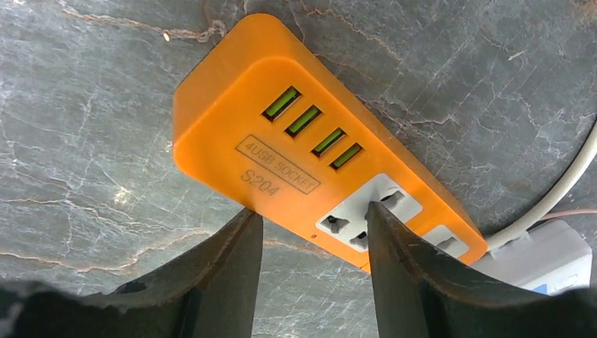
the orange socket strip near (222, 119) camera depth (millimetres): 106
